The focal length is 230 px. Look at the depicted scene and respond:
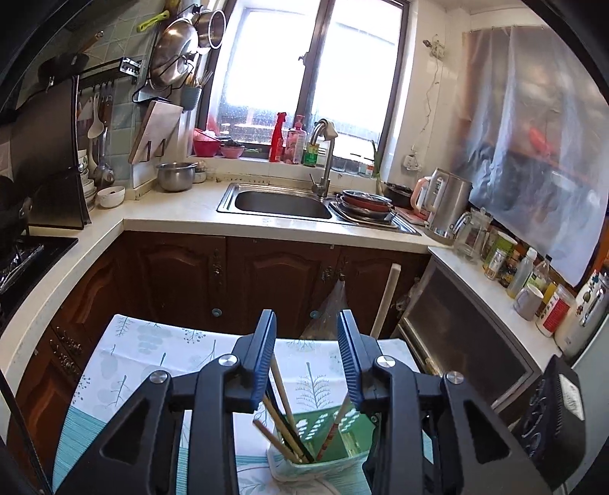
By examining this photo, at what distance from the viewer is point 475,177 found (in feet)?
2.800

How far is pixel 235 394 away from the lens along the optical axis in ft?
0.214

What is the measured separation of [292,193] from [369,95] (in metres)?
0.776

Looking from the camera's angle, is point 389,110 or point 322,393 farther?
point 389,110

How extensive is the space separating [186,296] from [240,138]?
34.80 inches

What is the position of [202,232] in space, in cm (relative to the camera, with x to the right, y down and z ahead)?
(-29.1, -7.6, 63.4)

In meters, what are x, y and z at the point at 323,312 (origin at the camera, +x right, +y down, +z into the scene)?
(0.075, 0.198, 0.850)

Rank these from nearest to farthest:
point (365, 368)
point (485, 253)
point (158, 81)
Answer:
point (365, 368) < point (158, 81) < point (485, 253)

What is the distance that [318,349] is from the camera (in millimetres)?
443

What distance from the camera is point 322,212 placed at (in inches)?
35.73

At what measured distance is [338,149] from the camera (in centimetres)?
120.9

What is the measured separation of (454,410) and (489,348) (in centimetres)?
70.5

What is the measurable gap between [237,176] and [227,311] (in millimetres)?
671

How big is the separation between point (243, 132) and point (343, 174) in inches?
23.41

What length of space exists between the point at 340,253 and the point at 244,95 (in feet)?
3.306

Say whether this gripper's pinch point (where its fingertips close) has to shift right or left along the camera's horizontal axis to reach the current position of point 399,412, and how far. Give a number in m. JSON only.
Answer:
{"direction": "right", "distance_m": 0.028}

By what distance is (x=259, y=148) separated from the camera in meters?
1.144

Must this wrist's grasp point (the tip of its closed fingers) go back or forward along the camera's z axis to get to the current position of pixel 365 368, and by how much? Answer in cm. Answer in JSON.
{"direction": "back", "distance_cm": 5.5}

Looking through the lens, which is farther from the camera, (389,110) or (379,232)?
(389,110)

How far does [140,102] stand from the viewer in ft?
1.730

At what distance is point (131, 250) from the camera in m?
0.609

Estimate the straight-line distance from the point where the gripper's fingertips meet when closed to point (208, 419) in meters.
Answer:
0.086

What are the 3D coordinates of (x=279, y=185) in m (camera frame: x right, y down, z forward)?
(-0.118, -0.373, 1.157)

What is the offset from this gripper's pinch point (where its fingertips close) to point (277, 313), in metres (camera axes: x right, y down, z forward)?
(-0.092, 0.167, 0.709)

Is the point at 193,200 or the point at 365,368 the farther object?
the point at 193,200

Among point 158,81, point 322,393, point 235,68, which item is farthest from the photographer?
point 235,68

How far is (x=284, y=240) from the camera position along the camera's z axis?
0.707 metres
